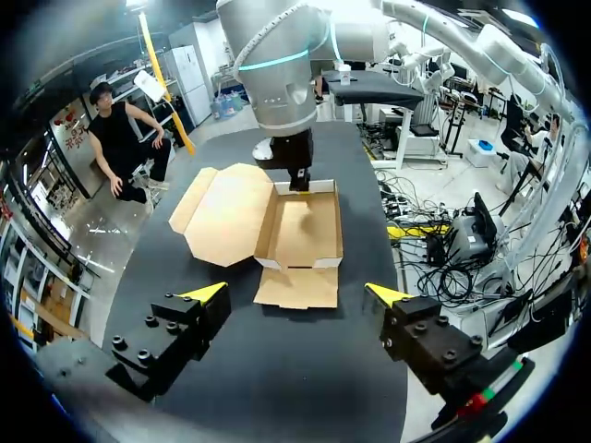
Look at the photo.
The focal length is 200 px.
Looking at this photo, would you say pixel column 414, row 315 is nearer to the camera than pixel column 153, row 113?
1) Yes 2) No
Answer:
1
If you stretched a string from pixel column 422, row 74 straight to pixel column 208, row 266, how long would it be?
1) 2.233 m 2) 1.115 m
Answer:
1
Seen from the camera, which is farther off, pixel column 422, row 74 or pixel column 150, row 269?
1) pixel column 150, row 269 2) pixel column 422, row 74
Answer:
2
